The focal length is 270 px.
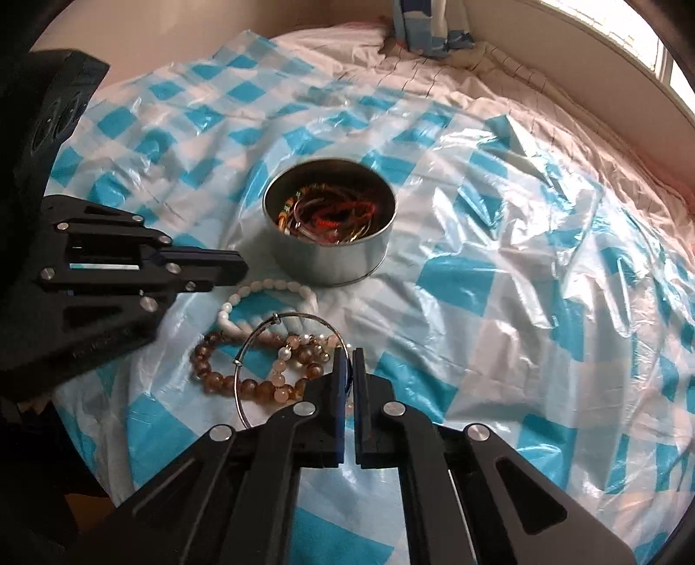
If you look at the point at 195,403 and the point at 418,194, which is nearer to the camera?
the point at 195,403

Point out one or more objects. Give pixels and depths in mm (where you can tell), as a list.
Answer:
- brown bead bracelet (226, 373)
- thin silver bangle (256, 343)
- white bead bracelet (259, 286)
- round metal tin (329, 267): 181 mm

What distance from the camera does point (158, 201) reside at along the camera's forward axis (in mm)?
239

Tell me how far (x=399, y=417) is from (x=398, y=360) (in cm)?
9.2

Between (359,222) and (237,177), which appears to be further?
(237,177)

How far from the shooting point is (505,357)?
157mm

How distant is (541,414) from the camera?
134 millimetres

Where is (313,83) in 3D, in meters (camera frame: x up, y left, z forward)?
(0.436, 0.075, 0.431)

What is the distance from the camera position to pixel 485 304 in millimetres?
181

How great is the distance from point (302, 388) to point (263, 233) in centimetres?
13.7

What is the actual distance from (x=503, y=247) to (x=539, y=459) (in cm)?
18.7

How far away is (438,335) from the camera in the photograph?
0.17 m

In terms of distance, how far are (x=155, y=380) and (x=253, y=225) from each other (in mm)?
152

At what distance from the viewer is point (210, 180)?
253mm

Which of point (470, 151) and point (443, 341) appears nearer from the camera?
point (443, 341)

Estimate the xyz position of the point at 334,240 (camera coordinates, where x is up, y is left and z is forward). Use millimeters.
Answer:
(37, 11, 194)

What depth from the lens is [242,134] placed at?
321mm

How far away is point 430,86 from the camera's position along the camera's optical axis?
0.46 metres
